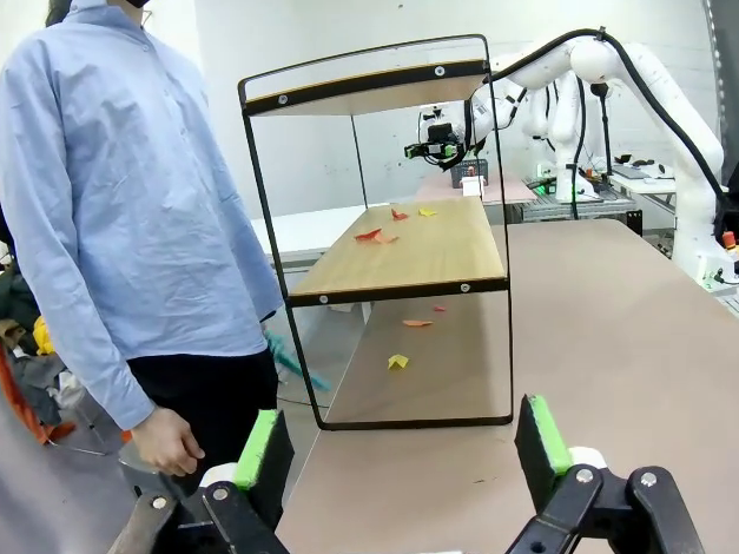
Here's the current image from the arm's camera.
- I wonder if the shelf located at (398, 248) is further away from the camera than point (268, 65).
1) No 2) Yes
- 1)
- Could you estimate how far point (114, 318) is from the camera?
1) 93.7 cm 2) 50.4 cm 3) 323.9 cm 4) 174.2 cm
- 2)
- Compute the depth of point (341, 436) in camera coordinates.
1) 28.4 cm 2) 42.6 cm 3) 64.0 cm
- 2)
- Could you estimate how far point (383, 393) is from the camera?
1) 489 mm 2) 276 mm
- 1)
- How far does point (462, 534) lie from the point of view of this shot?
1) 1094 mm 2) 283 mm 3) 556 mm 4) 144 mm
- 2)
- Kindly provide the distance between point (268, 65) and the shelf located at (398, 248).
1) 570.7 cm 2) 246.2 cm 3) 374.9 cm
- 2)
